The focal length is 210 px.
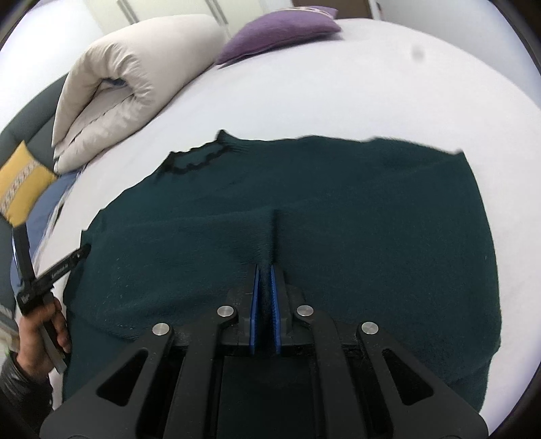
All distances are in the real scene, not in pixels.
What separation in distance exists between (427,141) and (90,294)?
0.380 metres

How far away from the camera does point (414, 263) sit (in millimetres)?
100

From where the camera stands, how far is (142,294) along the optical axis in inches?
5.63

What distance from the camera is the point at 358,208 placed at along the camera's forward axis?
0.435ft

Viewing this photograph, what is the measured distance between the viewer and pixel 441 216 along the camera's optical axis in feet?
0.343

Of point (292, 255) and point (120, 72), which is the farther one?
point (120, 72)

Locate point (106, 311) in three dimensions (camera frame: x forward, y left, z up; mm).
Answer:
(144, 150, -83)

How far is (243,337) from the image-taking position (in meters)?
0.069

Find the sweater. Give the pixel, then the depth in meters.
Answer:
(372,209), 0.128 meters

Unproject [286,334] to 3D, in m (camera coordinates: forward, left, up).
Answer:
(0.071, -0.009, -0.042)

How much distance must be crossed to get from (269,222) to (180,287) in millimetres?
80

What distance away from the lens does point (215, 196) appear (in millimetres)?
188

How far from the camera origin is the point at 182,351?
6.0 centimetres

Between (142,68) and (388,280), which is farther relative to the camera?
(142,68)

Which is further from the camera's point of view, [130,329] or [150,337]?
[130,329]

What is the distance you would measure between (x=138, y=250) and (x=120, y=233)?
5.1 cm

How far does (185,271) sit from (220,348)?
0.090 m

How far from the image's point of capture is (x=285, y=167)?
180 mm
